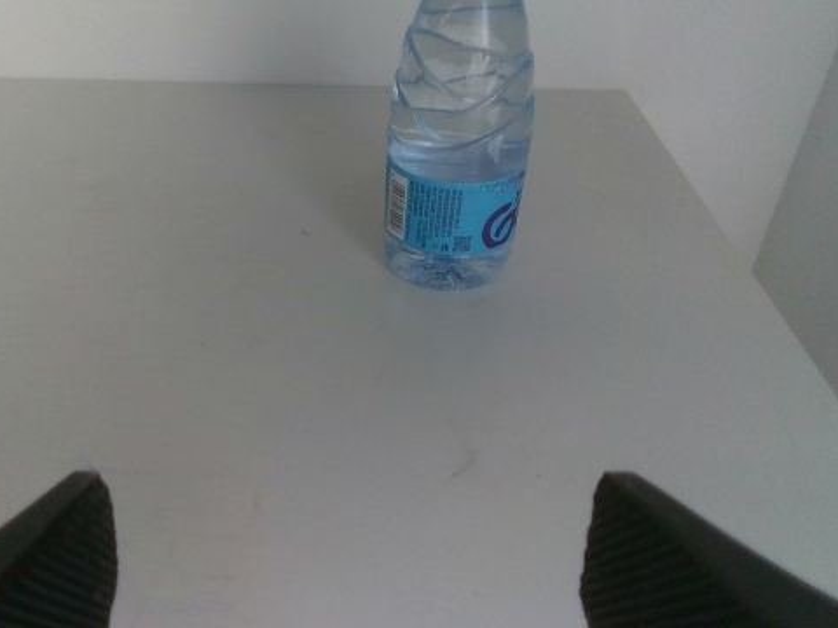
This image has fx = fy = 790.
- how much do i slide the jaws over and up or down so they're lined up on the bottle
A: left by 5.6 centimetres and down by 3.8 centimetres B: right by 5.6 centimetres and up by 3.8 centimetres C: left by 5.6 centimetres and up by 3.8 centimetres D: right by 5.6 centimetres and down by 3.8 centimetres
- B
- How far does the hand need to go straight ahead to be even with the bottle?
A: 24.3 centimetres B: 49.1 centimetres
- A
